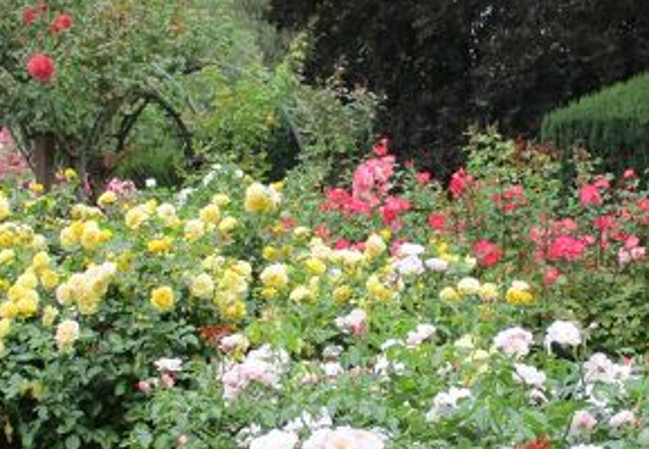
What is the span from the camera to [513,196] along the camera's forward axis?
23.5 ft

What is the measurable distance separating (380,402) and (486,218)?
13.2ft

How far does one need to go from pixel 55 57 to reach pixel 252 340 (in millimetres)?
6957

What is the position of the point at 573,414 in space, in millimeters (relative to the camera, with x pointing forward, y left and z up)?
(3066, -556, -423)

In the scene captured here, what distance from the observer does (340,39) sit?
18.5 m

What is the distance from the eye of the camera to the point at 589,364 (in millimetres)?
3404

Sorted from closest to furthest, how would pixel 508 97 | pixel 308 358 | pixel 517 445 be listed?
pixel 517 445 < pixel 308 358 < pixel 508 97

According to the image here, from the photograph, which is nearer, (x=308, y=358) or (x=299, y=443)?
(x=299, y=443)

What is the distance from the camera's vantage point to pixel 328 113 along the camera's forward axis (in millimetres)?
12094

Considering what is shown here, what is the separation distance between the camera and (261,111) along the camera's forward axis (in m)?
11.4

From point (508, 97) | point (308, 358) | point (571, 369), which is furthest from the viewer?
point (508, 97)

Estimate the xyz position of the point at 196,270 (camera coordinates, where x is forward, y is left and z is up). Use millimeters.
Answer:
(5210, 481, -174)

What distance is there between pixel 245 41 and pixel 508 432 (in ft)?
63.3

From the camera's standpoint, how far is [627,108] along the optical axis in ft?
35.6

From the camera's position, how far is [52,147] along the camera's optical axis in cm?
1005

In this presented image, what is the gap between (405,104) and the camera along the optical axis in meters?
17.5

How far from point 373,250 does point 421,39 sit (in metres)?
12.0

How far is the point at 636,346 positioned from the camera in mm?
6525

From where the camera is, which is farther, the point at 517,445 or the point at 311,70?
the point at 311,70

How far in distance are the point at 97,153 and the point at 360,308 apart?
833 cm

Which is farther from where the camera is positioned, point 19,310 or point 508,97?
point 508,97

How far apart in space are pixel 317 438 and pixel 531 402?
0.71 metres

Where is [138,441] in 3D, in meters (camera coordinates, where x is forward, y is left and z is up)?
(4.02, 0.54, -0.63)
